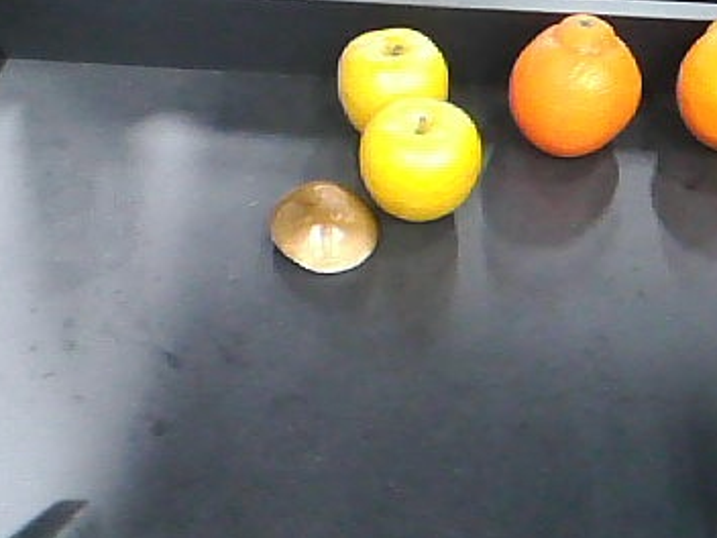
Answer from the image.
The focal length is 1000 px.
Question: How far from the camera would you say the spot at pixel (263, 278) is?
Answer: Approx. 64.3 cm.

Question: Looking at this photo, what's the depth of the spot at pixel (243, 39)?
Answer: Approx. 77.4 cm.

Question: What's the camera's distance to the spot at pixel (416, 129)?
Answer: Approx. 65.2 cm.

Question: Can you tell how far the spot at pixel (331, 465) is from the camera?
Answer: Approx. 54.5 cm.

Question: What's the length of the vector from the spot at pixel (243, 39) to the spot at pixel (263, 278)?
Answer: Approx. 22.2 cm.

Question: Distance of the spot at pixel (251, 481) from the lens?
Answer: Approx. 53.8 cm.

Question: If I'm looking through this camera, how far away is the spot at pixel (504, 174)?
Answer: Approx. 71.8 cm.

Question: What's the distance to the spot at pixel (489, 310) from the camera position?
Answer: Approx. 62.6 cm.

